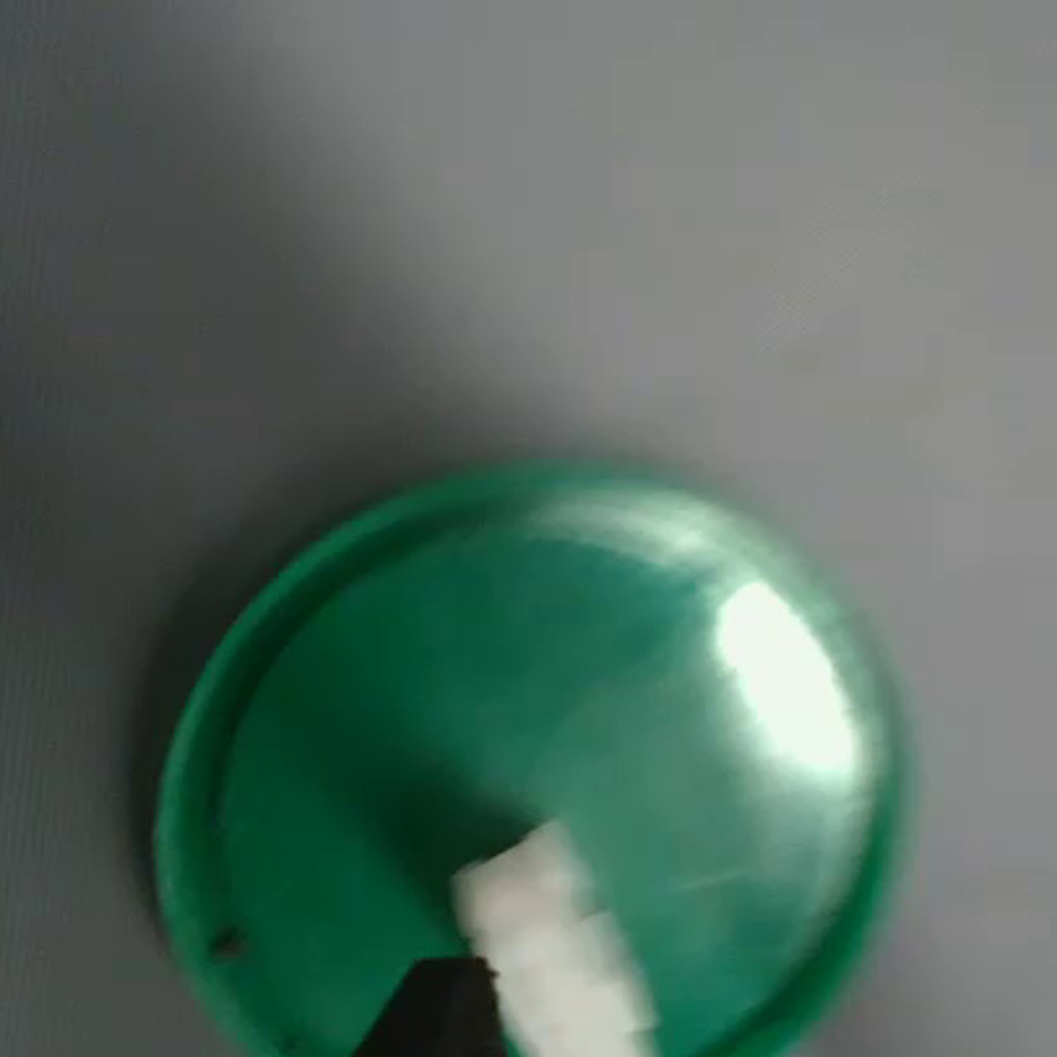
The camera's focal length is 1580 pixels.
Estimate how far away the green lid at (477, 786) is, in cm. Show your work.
True size ≈ 9.0 cm
Edges: (185, 711), (883, 892)
Apparent size = sqrt((883 - 185)^2 + (892 - 711)^2) = 721 px
Depth = focal length * true size / apparent size = 1580 * 9.0 / 721 = 19.7 cm
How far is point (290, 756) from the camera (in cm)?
18.4
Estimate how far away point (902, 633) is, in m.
0.198
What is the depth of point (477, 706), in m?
0.187
